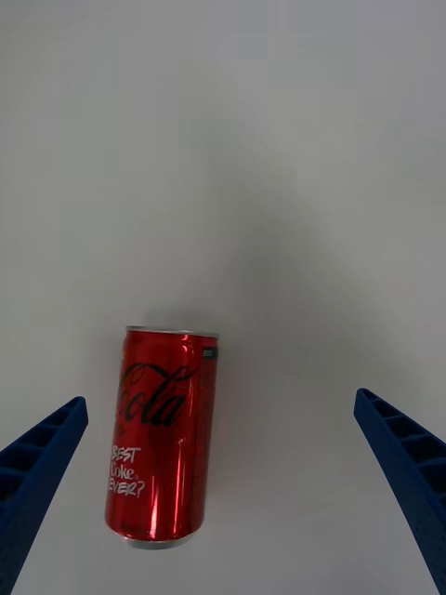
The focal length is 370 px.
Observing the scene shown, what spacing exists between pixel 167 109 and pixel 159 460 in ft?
0.76

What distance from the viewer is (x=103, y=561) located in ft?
0.73

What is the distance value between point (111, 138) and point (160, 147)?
0.132ft

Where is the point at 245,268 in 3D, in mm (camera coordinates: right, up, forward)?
(17, 20, 233)

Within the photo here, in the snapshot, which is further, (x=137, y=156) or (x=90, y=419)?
(x=137, y=156)

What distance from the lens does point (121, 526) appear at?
17.5 centimetres

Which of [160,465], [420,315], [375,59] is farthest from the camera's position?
[375,59]

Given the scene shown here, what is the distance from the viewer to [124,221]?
0.836 ft

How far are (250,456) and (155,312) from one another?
0.11 meters

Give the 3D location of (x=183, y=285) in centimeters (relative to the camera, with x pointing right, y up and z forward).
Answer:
(-2.3, 0.9, 23.9)

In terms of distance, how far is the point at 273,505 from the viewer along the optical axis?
0.686 ft

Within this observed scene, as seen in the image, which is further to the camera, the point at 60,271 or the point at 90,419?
the point at 60,271

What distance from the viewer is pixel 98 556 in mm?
224

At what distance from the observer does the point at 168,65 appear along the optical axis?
10.50 inches

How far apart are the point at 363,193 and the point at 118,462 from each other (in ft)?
0.68

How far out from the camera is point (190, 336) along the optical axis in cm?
18.7

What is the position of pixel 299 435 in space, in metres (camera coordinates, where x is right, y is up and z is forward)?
(0.047, -0.079, 0.212)

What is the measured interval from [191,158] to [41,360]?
17.4 cm

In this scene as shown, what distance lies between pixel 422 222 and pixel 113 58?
0.25 meters

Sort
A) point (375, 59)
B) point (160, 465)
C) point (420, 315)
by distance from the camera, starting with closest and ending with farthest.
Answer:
point (160, 465) → point (420, 315) → point (375, 59)

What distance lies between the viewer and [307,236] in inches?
8.98

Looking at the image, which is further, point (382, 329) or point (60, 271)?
point (60, 271)

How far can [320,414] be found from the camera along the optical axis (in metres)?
0.21
